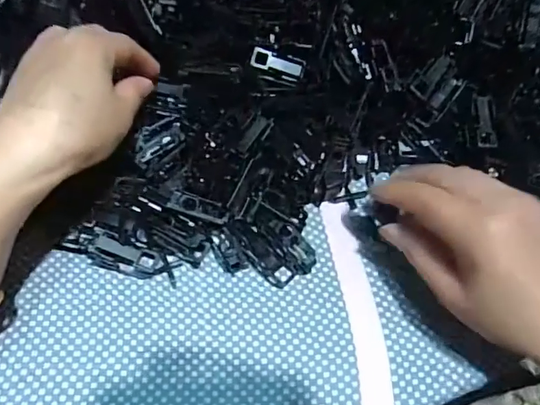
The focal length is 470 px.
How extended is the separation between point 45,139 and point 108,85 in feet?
0.154

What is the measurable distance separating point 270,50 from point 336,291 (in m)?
0.172

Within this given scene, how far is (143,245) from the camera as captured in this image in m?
0.298

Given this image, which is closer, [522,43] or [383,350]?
[383,350]

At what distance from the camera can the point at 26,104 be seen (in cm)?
23.6

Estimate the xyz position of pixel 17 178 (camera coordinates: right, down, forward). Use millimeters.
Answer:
(-117, -11, 225)

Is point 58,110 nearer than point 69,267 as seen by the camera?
Yes

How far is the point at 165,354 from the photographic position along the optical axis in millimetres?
274

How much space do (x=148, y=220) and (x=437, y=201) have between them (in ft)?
0.575

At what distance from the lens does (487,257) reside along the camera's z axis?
21.9cm

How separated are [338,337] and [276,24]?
0.215 metres

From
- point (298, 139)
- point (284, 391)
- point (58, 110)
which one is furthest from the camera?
point (298, 139)

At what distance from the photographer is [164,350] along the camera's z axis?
10.82 inches

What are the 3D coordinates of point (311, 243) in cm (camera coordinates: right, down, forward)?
(2.8, 2.7, 31.1)

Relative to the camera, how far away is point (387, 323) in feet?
0.931

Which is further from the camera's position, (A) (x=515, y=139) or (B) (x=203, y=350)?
(A) (x=515, y=139)

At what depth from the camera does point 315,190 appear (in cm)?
32.6

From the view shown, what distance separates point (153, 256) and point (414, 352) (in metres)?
0.170

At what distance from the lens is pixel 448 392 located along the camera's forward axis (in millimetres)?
265

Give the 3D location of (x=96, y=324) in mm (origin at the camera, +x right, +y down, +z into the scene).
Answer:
(-102, 72, 283)

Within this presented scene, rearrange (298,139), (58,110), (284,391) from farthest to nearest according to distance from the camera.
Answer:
(298,139) > (284,391) > (58,110)

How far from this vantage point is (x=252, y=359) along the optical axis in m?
0.273

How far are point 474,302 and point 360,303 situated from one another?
0.266 ft
